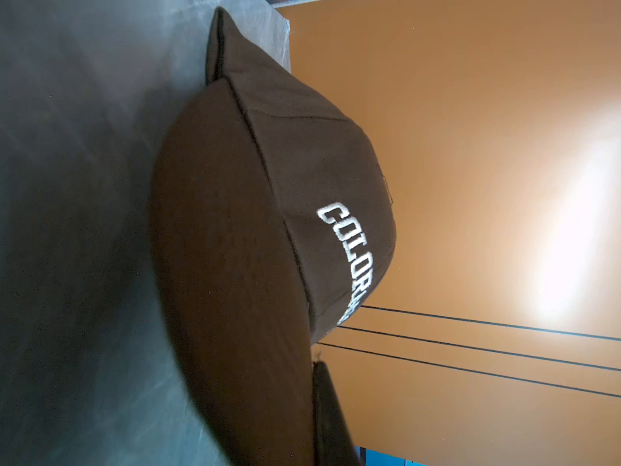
Input: For this image, determine the depth of the spot at pixel 517,127. In cm, please.
Output: Around 23.9 centimeters.
Input: For this image, determine the depth of the spot at pixel 471,139. In cm, please.
Output: Around 25.2 centimeters.
Input: For this image, determine the depth of the spot at pixel 18,441. In cm, please.
Output: Around 6.9 centimeters.
Input: For this image, determine the depth of the spot at pixel 143,432. In cm, please.
Output: Around 10.6 centimeters.
Input: For this image, determine the depth of the spot at pixel 568,393. In cm, please.
Output: Around 32.2 centimeters.
Input: For this image, determine the depth of the spot at pixel 516,186. In cm, please.
Output: Around 25.6 centimeters.
